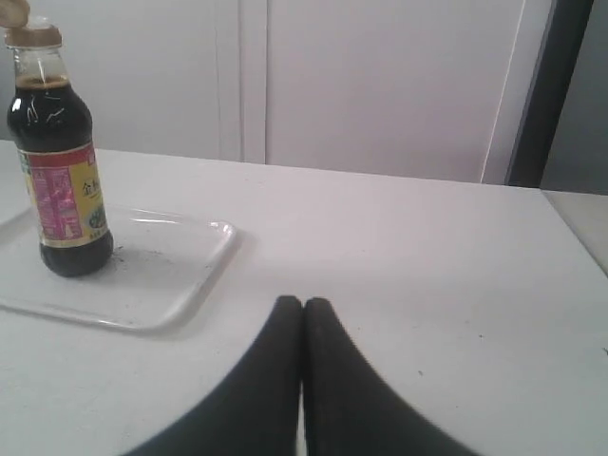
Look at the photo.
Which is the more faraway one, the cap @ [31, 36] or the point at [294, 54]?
the point at [294, 54]
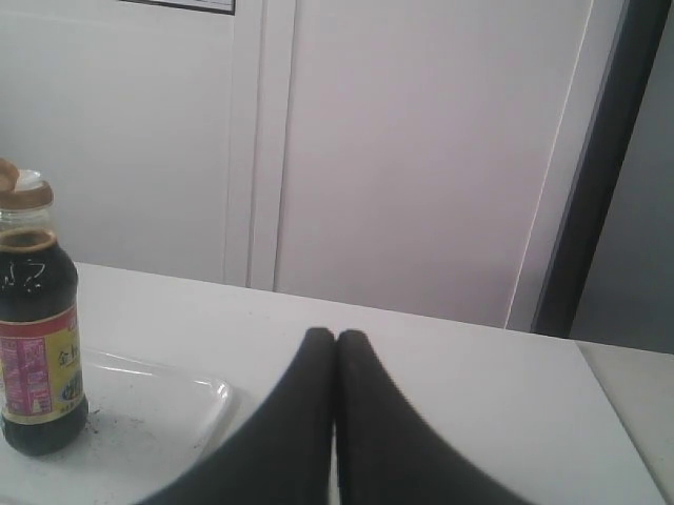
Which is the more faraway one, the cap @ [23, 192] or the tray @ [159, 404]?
the tray
